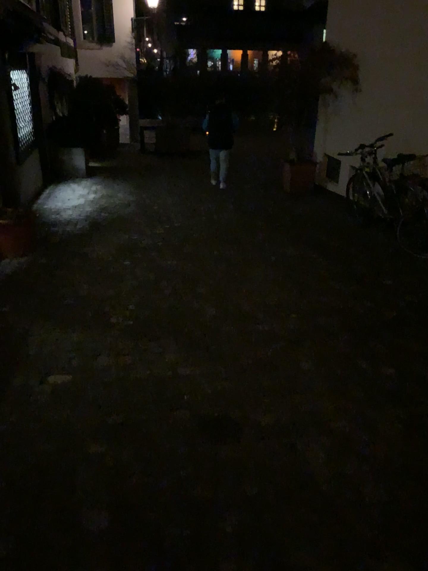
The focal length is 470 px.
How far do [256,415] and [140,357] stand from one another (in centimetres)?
80

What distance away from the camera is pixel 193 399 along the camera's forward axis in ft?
7.53

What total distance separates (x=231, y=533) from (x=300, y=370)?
115cm

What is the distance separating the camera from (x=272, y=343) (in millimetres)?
2889

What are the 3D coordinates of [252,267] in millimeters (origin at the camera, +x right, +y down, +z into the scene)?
(349, -104, 4266)

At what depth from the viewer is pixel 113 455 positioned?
1898 mm

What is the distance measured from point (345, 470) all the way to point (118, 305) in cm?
199

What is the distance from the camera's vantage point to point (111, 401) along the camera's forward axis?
2.25 meters

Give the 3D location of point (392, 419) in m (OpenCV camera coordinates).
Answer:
(0.82, 0.64, 2.18)

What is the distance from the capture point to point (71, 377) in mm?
2447

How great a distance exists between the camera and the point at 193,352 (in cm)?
275

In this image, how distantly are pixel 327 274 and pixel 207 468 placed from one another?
2679mm

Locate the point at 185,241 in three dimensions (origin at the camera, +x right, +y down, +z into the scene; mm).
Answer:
(-296, -404, 4992)

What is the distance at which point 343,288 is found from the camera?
12.8 ft

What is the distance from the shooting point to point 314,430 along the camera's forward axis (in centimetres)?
209

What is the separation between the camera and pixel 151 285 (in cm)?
374

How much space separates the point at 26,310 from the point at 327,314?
6.86 feet
